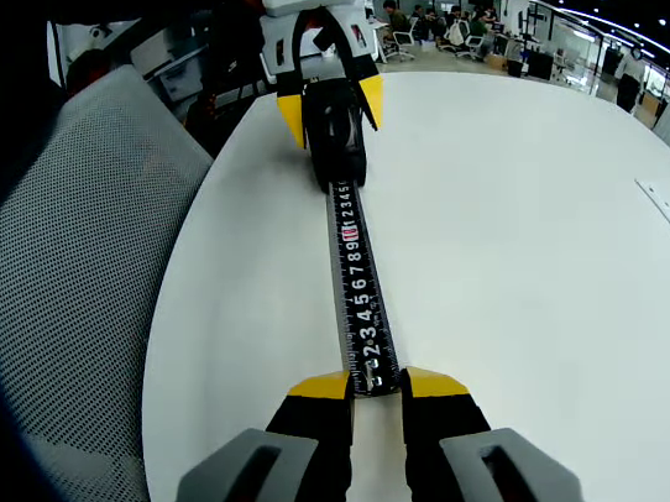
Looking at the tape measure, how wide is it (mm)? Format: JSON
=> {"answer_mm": 25}
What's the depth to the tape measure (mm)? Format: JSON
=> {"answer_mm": 119}
